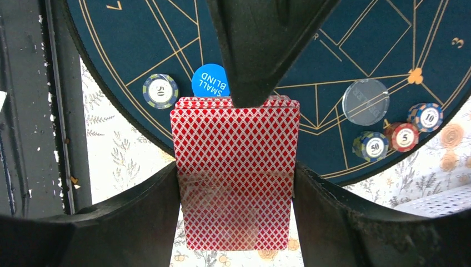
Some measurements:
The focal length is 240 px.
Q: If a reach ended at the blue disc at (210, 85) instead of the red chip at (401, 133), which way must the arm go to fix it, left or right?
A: right
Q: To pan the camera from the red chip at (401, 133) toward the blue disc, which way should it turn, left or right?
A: left
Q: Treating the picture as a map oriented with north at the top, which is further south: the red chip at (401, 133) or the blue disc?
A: the red chip
